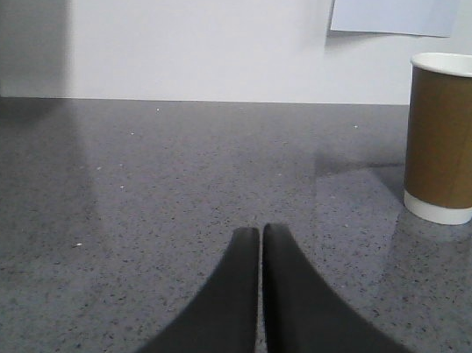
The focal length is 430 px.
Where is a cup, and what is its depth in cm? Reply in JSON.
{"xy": [465, 95], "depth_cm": 31.6}
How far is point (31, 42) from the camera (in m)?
0.639
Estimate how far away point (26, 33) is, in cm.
63.4
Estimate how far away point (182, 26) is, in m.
0.653
